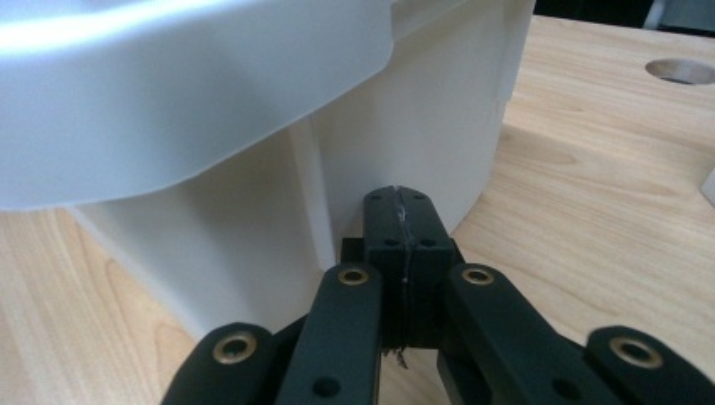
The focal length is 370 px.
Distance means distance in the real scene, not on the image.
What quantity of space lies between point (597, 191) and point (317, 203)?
0.605ft

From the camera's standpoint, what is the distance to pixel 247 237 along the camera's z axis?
0.077 m

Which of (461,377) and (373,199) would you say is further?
(373,199)

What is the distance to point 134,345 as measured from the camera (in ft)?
0.507

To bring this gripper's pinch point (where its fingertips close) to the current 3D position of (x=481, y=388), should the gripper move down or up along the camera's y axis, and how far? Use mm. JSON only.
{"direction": "down", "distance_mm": 27}

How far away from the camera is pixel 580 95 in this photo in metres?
0.278

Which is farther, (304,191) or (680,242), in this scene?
(680,242)

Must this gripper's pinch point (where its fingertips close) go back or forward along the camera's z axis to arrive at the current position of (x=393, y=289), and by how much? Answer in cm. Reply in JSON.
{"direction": "back", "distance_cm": 3.3}

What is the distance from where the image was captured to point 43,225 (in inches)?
8.47

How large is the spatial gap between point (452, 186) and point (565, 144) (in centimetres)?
12.2

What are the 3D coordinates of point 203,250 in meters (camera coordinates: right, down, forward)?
(-0.031, 0.010, 0.073)

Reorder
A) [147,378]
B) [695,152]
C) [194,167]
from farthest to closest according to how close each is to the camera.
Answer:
[695,152], [147,378], [194,167]

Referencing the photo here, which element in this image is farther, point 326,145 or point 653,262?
point 653,262

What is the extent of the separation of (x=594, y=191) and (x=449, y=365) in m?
0.175

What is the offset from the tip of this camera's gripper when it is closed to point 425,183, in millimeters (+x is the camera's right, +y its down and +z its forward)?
(16, -13, 20)

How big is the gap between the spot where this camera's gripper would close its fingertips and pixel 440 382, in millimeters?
68

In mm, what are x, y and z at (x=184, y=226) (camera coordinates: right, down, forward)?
(-32, 5, 68)

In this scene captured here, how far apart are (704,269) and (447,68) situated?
15.8 cm

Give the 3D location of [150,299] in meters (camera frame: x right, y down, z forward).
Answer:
(-0.096, 0.046, 0.171)

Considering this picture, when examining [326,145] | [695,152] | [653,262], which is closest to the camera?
[326,145]

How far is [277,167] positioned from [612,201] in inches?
7.71

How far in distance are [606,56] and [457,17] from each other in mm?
314

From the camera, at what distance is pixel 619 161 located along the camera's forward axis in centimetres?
21.9

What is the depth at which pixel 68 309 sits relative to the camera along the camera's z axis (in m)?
0.170

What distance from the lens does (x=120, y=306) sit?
0.557 feet

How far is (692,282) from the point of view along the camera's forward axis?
15.7 cm

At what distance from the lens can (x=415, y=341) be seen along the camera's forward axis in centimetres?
8.2
